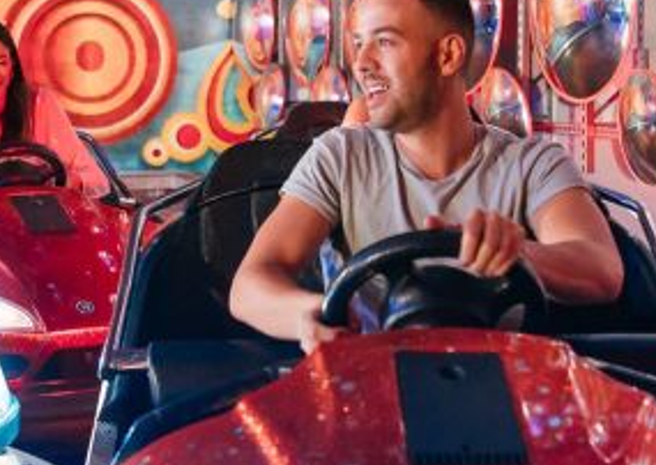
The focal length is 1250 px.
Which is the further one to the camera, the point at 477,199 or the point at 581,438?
the point at 477,199

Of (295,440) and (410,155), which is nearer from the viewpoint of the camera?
(295,440)

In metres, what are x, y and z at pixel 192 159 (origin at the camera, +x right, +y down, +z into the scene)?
(-0.81, -0.43, 7.47)

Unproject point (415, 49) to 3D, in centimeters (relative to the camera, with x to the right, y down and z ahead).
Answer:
(11, -22, 150)

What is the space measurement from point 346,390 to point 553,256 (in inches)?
19.8

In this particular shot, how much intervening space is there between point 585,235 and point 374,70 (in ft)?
1.05

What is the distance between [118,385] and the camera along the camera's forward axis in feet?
4.75

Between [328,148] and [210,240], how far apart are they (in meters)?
0.22

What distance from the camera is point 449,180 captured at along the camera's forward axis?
1.59 metres

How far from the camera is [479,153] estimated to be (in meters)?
1.60

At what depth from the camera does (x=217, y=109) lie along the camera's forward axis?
7.50 meters

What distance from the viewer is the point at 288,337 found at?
4.42 ft

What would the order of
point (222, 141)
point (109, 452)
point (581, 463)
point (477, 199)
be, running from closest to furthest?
point (581, 463) < point (109, 452) < point (477, 199) < point (222, 141)

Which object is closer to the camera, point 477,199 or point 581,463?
point 581,463

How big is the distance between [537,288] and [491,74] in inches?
135

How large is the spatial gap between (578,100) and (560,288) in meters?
2.57

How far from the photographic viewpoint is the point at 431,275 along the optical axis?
1115 mm

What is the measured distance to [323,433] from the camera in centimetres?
90

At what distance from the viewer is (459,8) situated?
1.51 m

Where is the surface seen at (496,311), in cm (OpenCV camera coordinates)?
(15, 7, 114)

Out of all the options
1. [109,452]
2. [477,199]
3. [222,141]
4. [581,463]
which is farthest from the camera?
[222,141]

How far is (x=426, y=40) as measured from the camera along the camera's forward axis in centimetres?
150

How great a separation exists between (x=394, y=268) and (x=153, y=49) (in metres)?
6.40
